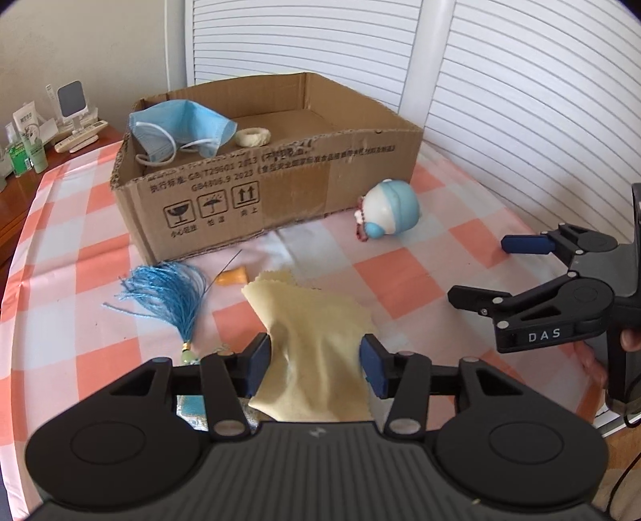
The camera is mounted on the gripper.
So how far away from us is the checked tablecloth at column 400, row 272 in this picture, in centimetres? Estimated at 22.9 cm.
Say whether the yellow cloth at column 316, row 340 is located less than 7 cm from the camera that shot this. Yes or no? no
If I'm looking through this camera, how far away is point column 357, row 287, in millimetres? I'd say 216 mm.
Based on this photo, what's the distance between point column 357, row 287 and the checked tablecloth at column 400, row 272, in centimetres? About 4.0 cm.
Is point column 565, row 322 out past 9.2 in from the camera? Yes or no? no
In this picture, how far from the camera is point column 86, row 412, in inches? Close to 2.0 in.
